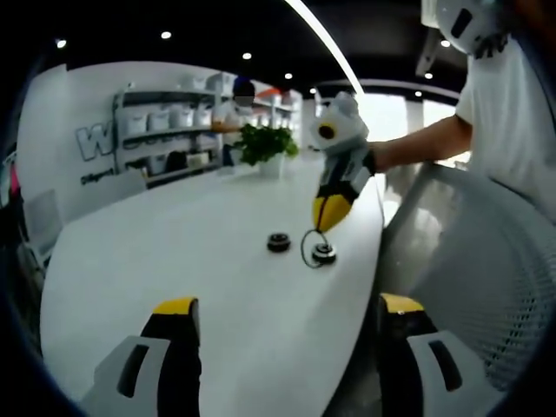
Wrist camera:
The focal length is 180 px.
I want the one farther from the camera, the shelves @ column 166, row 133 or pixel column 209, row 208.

the shelves @ column 166, row 133

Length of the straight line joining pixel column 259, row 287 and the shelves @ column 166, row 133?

2.270 m

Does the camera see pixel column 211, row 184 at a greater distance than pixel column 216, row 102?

no

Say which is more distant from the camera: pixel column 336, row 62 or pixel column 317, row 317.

pixel column 336, row 62

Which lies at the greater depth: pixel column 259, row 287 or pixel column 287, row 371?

pixel column 259, row 287

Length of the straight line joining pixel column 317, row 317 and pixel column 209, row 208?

0.468 m

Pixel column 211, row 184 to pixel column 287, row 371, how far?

0.891 m

